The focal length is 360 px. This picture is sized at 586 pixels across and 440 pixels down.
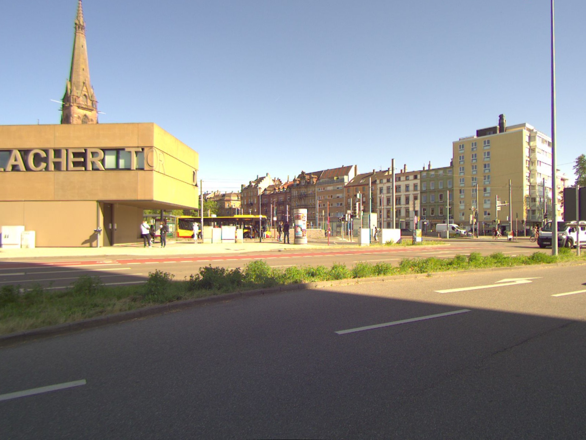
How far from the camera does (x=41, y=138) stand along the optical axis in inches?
894

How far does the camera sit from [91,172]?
73.9ft

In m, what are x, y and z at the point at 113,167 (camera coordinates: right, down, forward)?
(-11.21, -3.13, 22.47)

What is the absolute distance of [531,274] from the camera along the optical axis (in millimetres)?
10650

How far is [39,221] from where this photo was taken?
890 inches

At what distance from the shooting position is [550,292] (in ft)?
26.0

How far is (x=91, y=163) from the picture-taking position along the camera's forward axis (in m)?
22.8

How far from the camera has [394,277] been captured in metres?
9.57

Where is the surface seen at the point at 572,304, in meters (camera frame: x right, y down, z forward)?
(5.27, 1.54, 6.84)

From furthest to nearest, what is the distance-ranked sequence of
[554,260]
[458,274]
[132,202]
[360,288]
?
1. [132,202]
2. [554,260]
3. [458,274]
4. [360,288]

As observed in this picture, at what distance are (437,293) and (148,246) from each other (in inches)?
738

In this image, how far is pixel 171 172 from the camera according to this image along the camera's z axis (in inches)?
1006

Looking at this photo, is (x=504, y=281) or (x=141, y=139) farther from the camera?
(x=141, y=139)

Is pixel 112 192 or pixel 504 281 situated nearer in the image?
pixel 504 281

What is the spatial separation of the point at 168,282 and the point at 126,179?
54.1ft

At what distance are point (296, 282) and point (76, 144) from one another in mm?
20780

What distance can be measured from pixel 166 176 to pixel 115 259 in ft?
37.4

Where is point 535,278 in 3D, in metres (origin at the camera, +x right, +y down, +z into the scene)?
(6.69, 1.55, 9.99)

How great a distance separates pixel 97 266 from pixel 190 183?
18386 mm

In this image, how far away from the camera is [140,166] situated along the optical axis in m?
22.6

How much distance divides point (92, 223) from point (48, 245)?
2655 mm

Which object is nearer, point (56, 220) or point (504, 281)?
point (504, 281)

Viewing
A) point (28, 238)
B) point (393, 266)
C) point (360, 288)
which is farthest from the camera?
point (28, 238)
